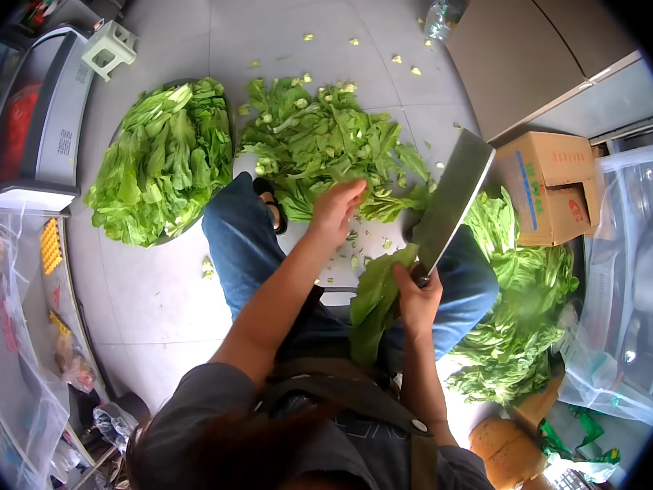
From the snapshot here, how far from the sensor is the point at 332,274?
911mm

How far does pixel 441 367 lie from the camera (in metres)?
0.885

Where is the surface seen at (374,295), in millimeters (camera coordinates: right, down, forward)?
(72, 75, 364)

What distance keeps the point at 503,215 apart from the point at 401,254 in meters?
0.697

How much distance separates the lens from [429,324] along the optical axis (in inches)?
12.78

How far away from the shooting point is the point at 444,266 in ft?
1.932

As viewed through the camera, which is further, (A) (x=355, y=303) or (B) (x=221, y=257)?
(B) (x=221, y=257)

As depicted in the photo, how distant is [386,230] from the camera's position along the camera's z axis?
0.894m

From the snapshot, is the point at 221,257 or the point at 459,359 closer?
the point at 221,257

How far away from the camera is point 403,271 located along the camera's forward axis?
0.353 metres

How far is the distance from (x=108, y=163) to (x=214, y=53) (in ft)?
2.619

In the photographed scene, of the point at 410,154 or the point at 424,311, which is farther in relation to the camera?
the point at 410,154

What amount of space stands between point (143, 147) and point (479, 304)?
94.2 cm

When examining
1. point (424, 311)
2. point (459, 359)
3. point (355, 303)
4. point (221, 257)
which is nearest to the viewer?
point (424, 311)

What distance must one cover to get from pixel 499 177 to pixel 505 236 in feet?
0.815

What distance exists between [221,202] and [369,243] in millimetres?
566

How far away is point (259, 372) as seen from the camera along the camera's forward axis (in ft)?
0.925

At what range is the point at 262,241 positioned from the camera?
0.476 metres

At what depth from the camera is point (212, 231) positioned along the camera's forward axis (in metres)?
0.456

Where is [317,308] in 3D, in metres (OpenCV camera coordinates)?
(-0.018, 0.134, 0.516)

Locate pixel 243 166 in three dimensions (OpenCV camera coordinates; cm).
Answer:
(-31.7, -30.6, 90.2)

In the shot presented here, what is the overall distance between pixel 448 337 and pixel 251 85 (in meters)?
1.125

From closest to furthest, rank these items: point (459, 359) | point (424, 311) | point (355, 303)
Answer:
point (424, 311), point (355, 303), point (459, 359)
